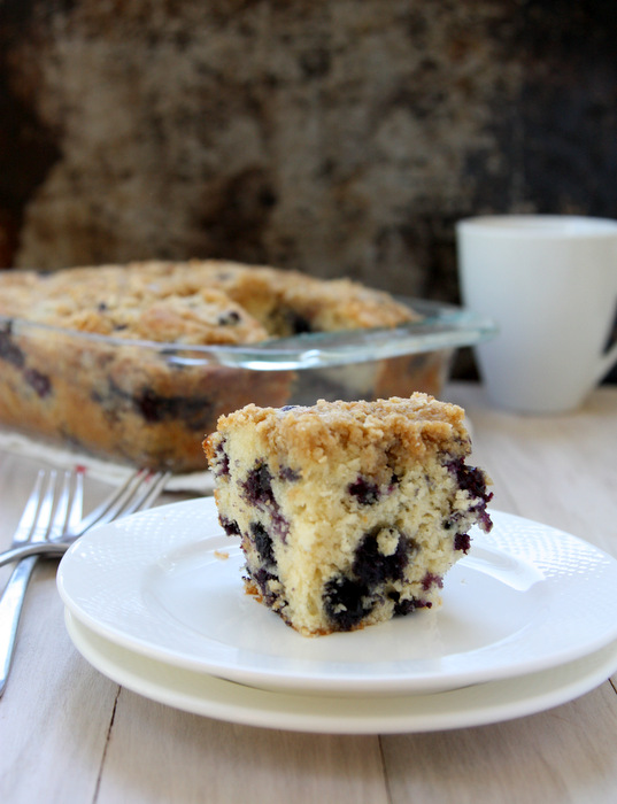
[request] Estimate the true distance between the fork tine located at (135,494) and the slice of blueberry coffee cake located at (348,505). (Unit: cm) Use a full sentence.
[reply] distance from the fork tine located at (135,494) to the slice of blueberry coffee cake located at (348,505) is roughly 15.5 cm
[request] Which lies at a shorter distance from the camera: the slice of blueberry coffee cake or the fork tine located at (135,494)? Use a full sentence.
[reply] Weighing the slice of blueberry coffee cake against the fork tine located at (135,494) for camera distance, the nearer is the slice of blueberry coffee cake.
[request] Between point (299,638) and point (502,586), how far is it? (Unit: cm) Use a full sentence.
[reply] A string stretched from point (502,586) to point (299,638) would measure 6.7 cm.
[request] How much distance separates the camera from point (299,638)? (Unit: cm) Use a full sentence.
[reply] Point (299,638) lies at roughly 41.9 cm from the camera.
[request] What's the z-distance of point (589,673) from the camera? (Unit: cm) Use a full sentence.
[reply] The picture puts point (589,673) at a depth of 39.9 cm.
[request] Please tell me the depth of point (502,586) as seen from the camera. (Unit: cm) Use a full sentence.
[reply] Along the camera's viewing axis, point (502,586) is 44.2 cm out.
